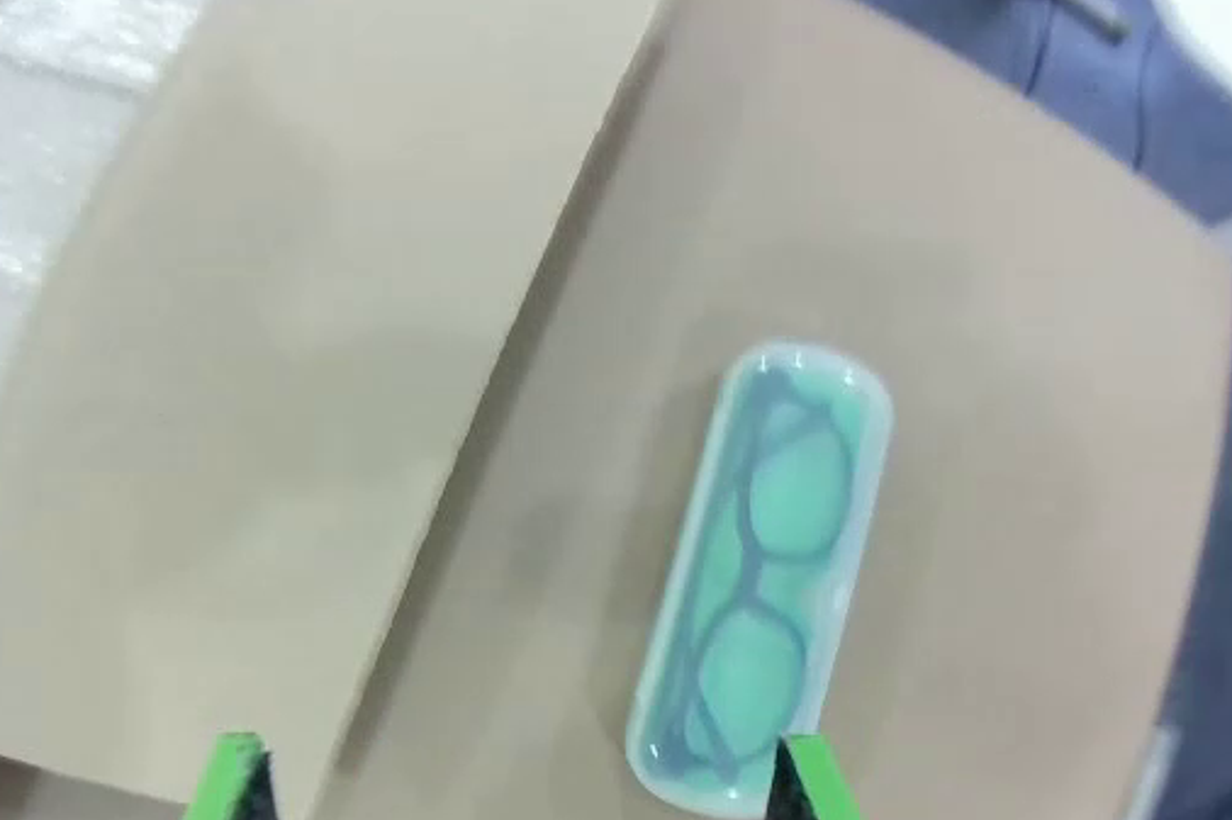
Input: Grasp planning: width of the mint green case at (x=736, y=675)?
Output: I'd estimate 6.1 cm.
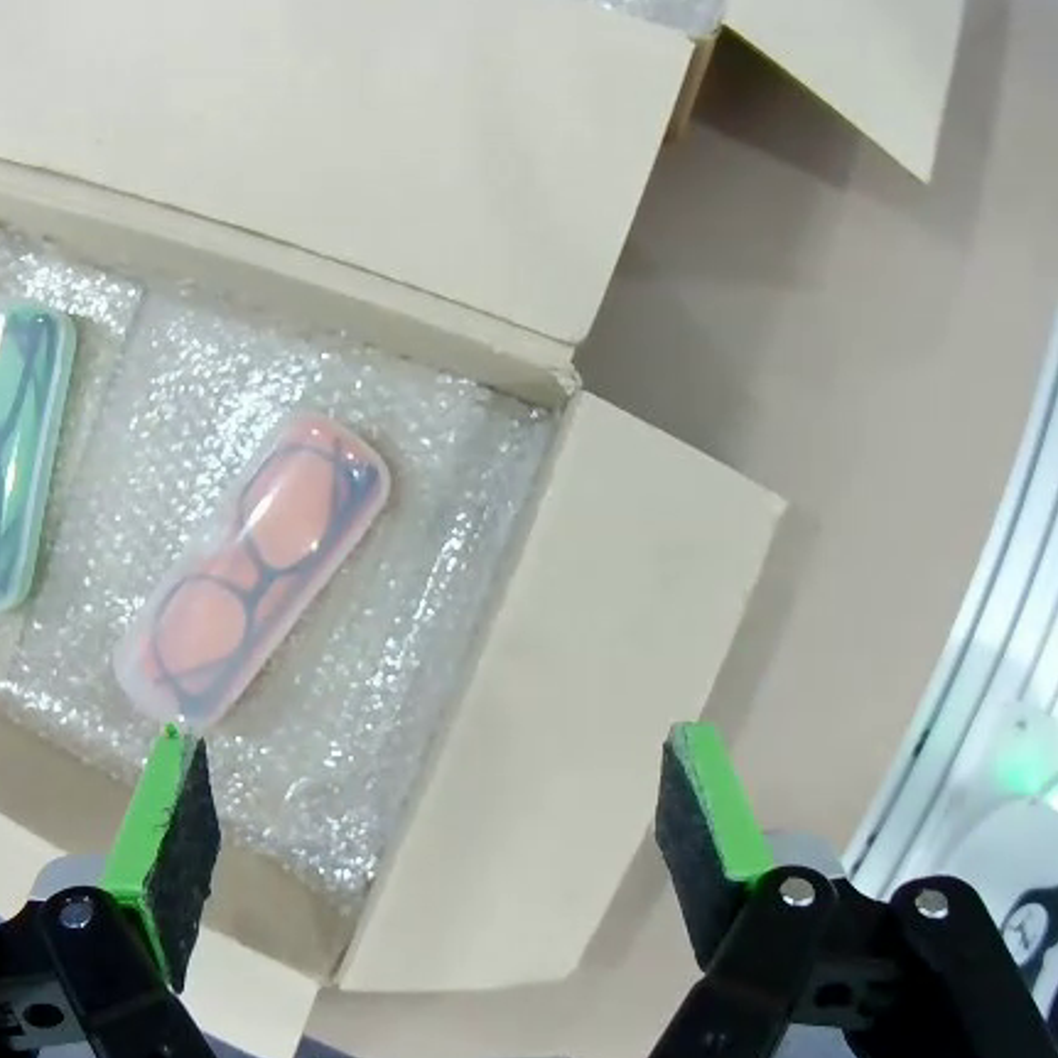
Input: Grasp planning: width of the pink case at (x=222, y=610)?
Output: I'd estimate 5.9 cm.
